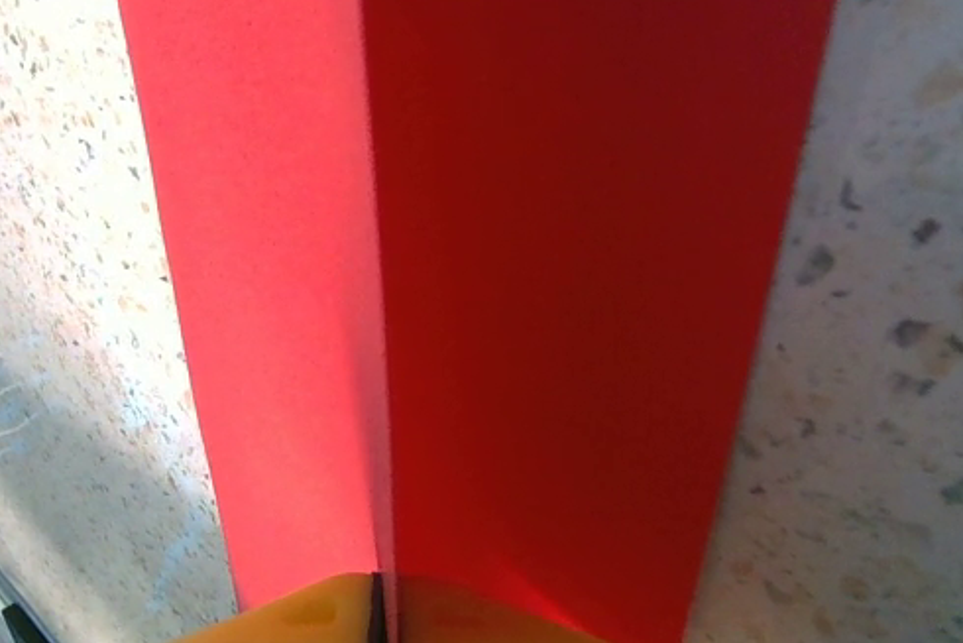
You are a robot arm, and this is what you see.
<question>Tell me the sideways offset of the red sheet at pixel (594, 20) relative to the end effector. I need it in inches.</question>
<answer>right 0.6 in</answer>
